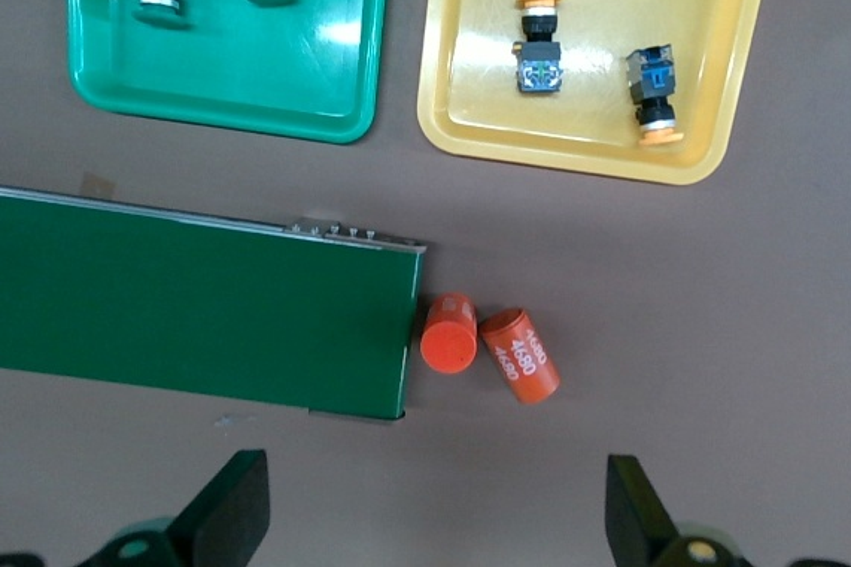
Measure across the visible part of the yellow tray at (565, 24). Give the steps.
Real span ≈ 26.4 cm
Opposite edges: (428, 10), (749, 44)
Span in pixels = √((749 - 428)² + (44 - 10)²) = 323 px
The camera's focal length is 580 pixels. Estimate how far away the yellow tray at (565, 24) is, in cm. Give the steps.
Distance = focal length × real span / span in pixels = 580 × 26.4 / 323 = 47.4 cm
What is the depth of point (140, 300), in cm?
47.2
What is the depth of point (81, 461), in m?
0.59
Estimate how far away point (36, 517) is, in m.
0.60
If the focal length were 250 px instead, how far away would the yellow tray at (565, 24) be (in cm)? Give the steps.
Distance = focal length × real span / span in pixels = 250 × 26.4 / 323 = 20.4 cm
